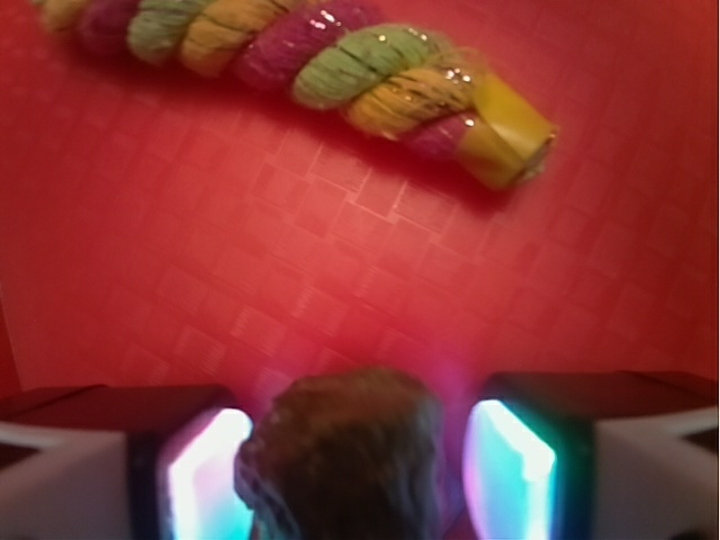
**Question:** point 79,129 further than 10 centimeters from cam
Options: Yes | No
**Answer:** No

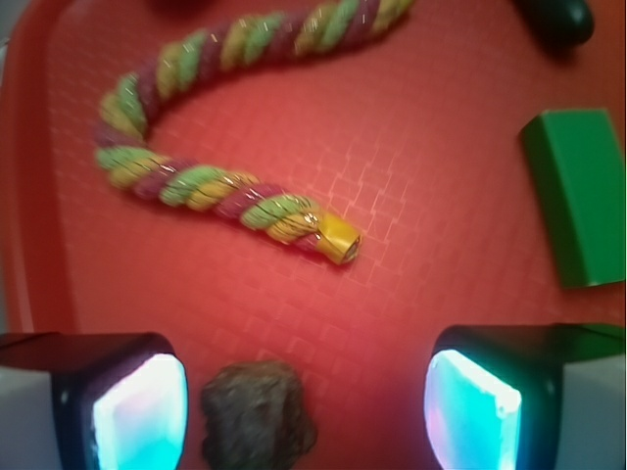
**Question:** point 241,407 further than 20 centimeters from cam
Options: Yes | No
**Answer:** No

